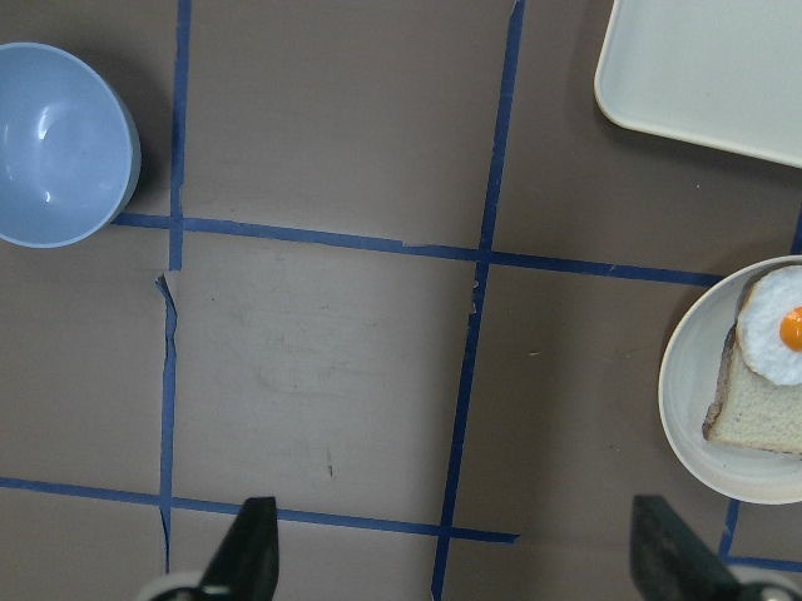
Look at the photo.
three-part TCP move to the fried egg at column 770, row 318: Right by 0.260 m, up by 0.017 m, forward by 0.273 m
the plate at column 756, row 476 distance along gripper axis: 0.303 m
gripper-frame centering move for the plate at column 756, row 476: Right by 0.276 m, down by 0.118 m
